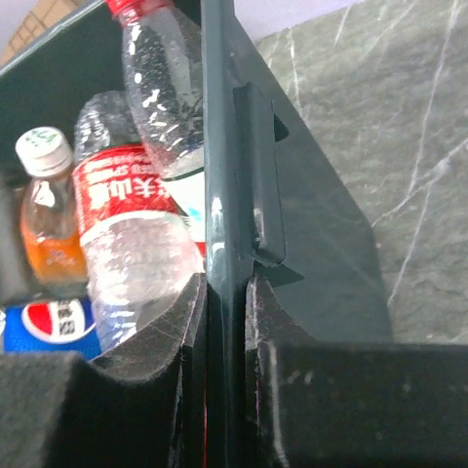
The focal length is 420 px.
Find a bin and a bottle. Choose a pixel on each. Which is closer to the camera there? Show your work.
Bin: at (275, 244), depth: about 15.0 cm
Bottle: at (43, 148), depth: about 27.2 cm
Compare the depths: 15.0 < 27.2
Answer: bin
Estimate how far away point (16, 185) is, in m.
0.328
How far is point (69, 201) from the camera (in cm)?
29.2
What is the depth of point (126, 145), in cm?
25.0
